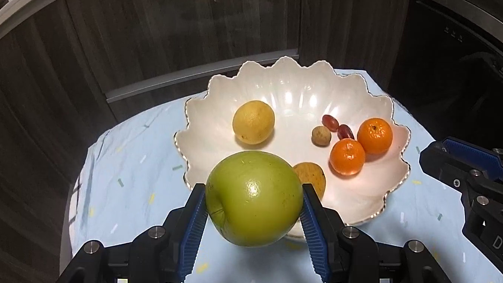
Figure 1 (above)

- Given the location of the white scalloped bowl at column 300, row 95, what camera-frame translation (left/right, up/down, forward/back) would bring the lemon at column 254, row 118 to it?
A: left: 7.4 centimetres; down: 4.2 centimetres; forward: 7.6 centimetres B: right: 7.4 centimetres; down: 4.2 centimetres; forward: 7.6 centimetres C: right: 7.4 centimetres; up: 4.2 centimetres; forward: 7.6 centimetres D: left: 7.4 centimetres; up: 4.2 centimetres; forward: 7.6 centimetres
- C
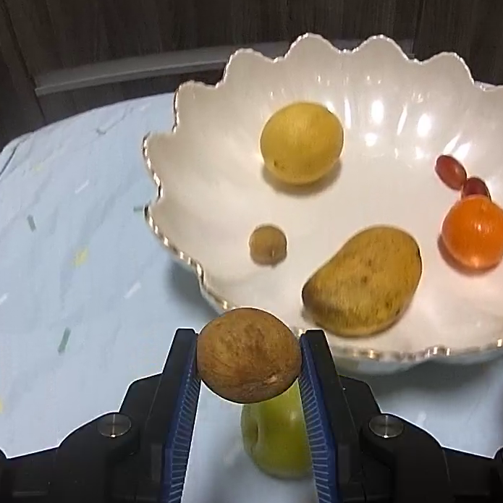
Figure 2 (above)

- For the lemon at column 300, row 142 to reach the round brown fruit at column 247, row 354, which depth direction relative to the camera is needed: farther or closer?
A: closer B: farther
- A
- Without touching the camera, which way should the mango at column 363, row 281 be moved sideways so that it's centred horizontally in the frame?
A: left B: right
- A
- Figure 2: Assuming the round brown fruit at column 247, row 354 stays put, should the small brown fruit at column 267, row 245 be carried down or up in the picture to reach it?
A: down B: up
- A
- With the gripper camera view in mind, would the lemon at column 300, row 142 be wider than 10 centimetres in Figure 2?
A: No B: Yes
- A
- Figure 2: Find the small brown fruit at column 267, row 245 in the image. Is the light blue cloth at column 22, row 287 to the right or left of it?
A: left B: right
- A
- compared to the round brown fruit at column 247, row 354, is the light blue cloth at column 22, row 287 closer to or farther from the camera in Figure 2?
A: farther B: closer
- A
